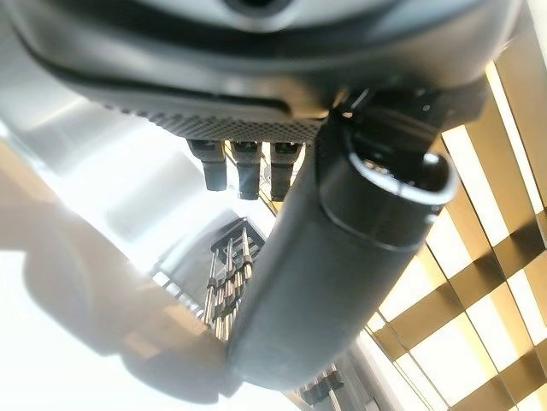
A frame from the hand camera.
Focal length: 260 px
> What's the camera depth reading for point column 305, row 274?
About 0.064m.
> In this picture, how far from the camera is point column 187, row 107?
About 0.058m.
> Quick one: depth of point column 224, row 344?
About 0.107m.
